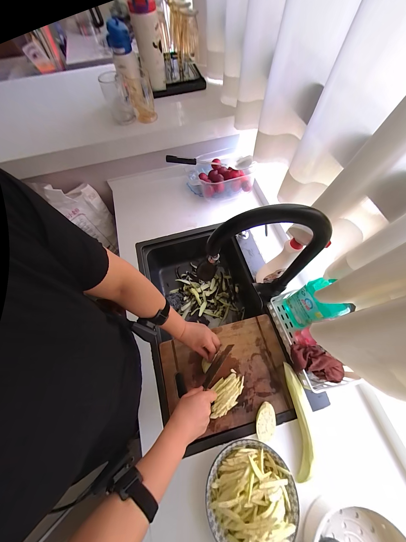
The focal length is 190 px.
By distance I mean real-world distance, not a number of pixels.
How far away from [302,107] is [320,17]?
0.14m

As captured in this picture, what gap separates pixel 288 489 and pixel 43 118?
1978mm

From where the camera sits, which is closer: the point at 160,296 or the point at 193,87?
the point at 160,296

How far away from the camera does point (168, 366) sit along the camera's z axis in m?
0.57

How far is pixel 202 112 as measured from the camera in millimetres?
857

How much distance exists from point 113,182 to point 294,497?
1.12m

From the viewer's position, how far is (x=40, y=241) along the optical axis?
0.671ft

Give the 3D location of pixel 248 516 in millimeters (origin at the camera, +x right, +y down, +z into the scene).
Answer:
(93, 498, 390)

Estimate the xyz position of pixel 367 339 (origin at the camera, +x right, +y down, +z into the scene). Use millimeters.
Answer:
(241, 101, 281)

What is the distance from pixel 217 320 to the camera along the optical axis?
0.82 m

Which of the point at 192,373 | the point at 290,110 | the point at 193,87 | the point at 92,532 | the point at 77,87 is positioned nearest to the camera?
the point at 92,532

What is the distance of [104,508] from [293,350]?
19.16 inches

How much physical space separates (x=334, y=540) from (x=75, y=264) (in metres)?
0.75

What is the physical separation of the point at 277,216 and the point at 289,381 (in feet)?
1.53

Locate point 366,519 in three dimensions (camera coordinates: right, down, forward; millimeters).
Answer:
(370, 563, 433)

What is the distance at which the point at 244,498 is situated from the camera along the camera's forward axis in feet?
1.31

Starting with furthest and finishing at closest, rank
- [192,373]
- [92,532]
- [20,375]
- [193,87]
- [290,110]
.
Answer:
[193,87] → [192,373] → [290,110] → [20,375] → [92,532]

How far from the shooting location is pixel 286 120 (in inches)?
18.95

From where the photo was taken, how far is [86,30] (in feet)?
3.67

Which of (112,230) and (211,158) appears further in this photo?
(112,230)

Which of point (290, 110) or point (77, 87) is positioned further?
point (77, 87)

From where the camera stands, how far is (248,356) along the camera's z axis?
22.92 inches

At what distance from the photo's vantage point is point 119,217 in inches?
34.04
